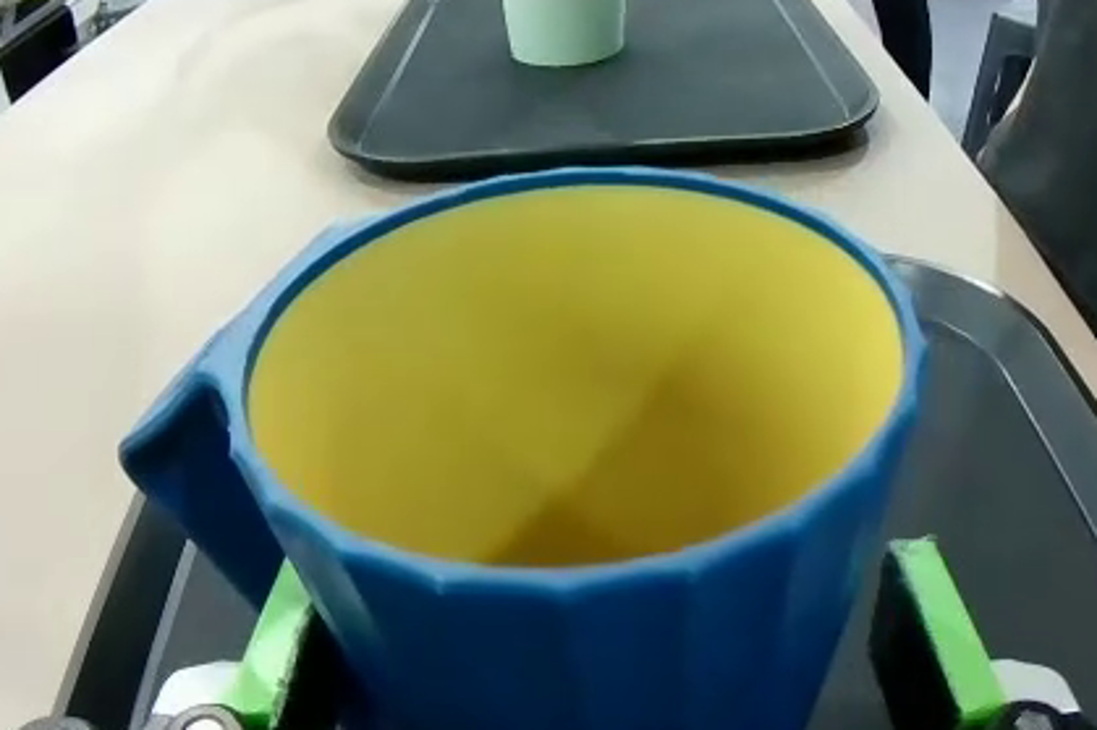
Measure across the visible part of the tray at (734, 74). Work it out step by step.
Actual size ≈ 27.0 cm
Opposite edges: (356, 80), (848, 50)
Size in pixels = √((848 - 356)² + (80 - 50)²) = 493 px
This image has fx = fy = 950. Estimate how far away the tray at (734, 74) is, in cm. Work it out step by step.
Depth = focal length · actual size / size in pixels = 950 · 27.0 / 493 = 52.0 cm
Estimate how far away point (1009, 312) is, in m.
0.286
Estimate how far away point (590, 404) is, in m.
0.144
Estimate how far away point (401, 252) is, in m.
0.121
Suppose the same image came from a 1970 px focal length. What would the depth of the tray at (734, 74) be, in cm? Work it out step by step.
Depth = focal length · actual size / size in pixels = 1970 · 27.0 / 493 = 107.9 cm
